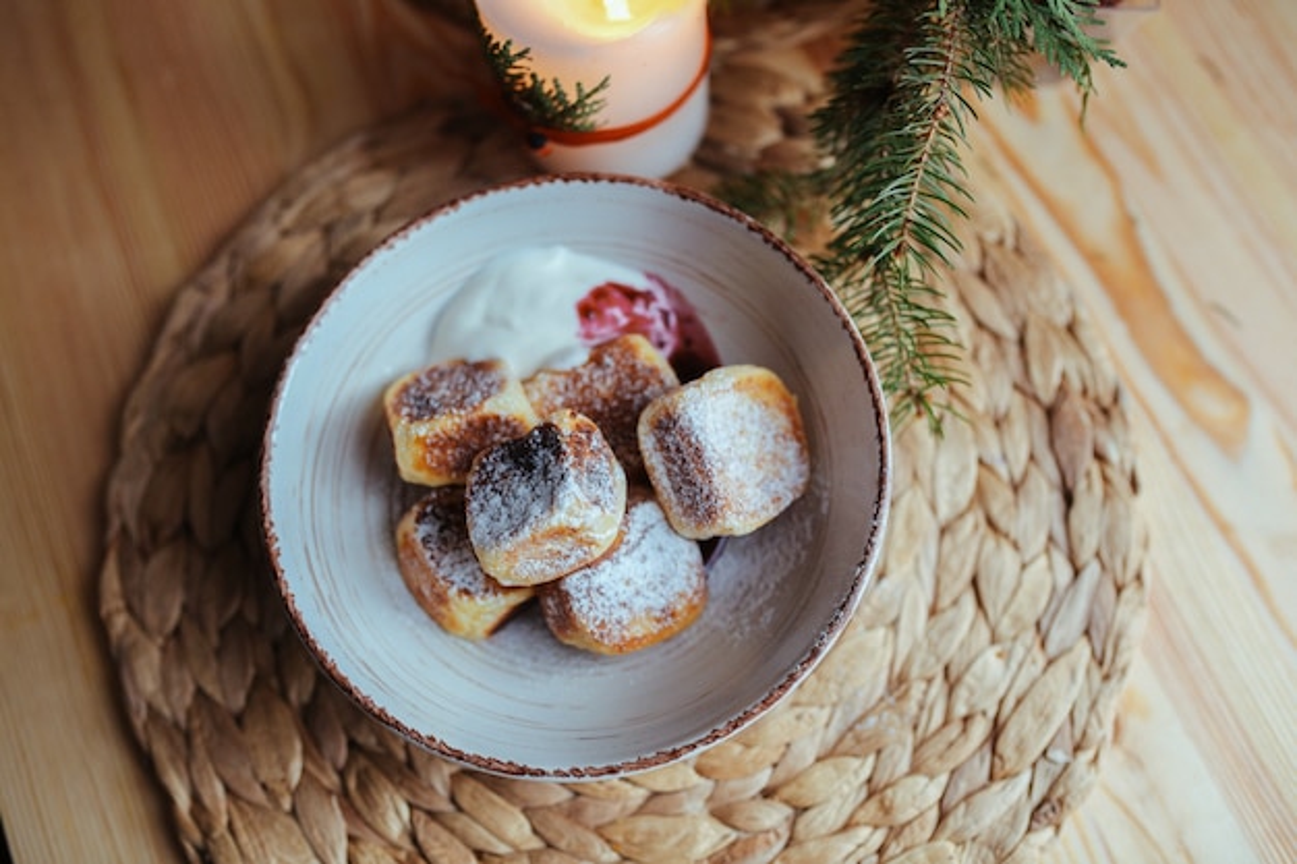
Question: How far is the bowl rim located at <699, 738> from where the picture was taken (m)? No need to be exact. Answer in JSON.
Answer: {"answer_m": 0.59}

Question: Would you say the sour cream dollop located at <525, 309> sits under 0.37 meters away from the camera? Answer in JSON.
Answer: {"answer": false}

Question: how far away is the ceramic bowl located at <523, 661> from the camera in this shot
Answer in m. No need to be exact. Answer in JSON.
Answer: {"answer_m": 0.62}

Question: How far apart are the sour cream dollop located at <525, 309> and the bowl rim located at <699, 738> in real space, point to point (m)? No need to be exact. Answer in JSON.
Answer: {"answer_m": 0.15}

